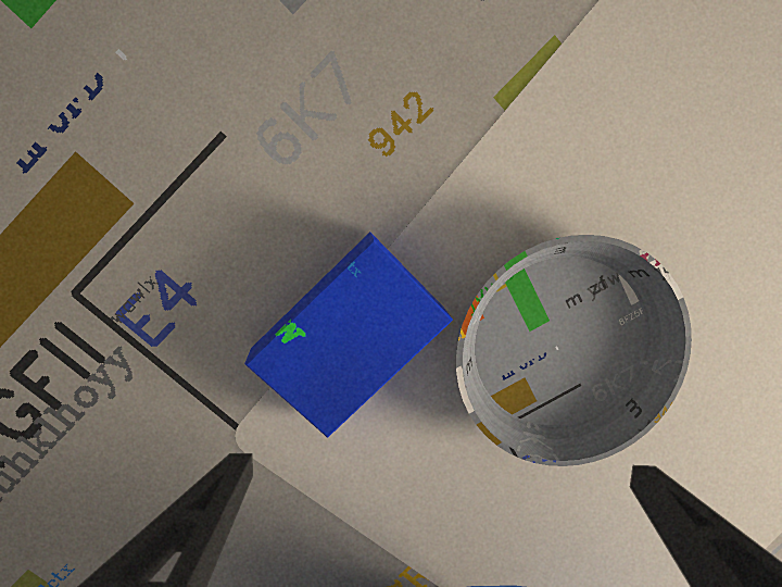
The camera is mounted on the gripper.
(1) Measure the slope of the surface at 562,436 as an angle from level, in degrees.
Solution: About 60°
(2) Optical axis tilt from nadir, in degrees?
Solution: About 14°
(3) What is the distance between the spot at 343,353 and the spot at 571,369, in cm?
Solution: About 10.3 cm
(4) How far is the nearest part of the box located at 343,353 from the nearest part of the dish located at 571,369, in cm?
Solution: About 0.4 cm
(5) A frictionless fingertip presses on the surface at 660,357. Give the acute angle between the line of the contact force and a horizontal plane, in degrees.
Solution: About 30°
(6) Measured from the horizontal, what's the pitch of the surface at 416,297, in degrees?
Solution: About 0°
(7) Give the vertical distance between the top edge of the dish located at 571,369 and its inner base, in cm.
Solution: About 1.6 cm
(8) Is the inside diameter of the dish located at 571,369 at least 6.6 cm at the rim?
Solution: Yes
